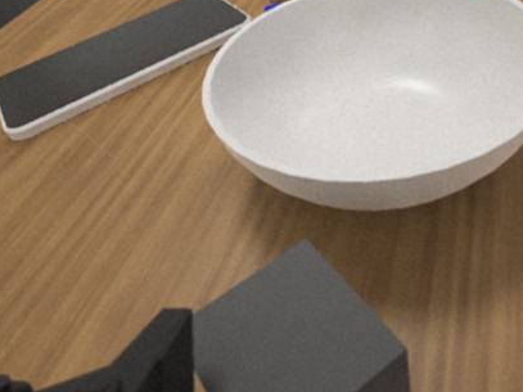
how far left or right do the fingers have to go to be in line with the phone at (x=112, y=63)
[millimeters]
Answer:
left 136 millimeters
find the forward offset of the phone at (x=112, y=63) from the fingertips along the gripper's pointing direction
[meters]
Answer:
0.198 meters
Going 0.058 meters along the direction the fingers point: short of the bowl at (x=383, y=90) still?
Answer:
yes
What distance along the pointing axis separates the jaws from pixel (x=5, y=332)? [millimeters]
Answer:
65 millimeters
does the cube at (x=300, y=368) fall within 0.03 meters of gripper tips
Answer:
yes
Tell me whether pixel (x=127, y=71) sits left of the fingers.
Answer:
yes
